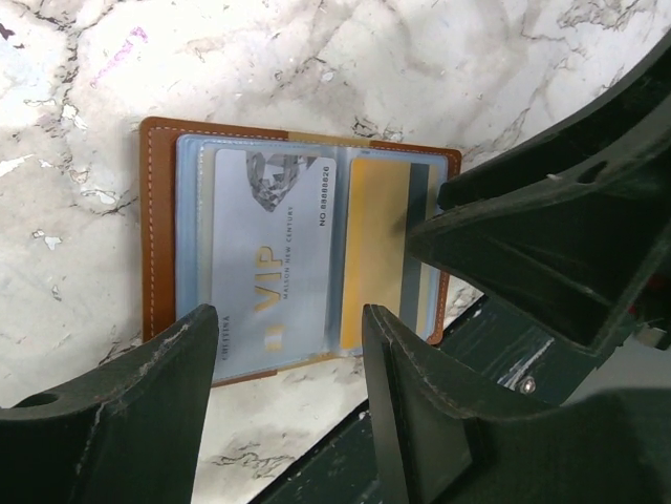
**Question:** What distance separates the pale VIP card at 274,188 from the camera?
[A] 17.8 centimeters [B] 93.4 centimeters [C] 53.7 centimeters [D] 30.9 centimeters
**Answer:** A

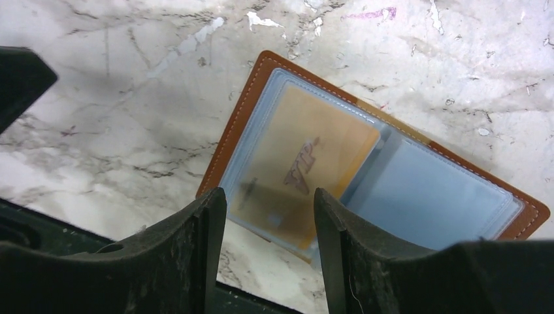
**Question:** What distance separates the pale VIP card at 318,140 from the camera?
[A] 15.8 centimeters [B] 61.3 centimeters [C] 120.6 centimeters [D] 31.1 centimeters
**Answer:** A

